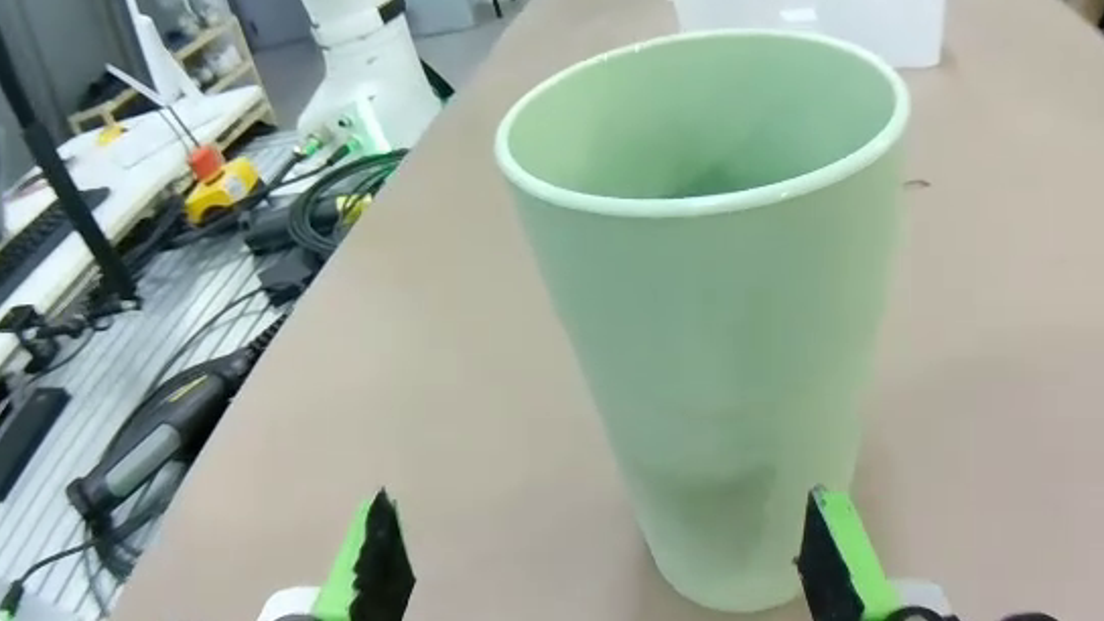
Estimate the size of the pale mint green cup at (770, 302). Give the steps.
Real size ≈ 12.7 cm
Edges: (668, 40), (843, 488)
Apparent size = sqrt((843 - 668)^2 + (488 - 40)^2) = 481 px
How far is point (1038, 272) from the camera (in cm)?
30.8
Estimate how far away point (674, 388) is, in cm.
14.6
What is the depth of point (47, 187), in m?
1.026
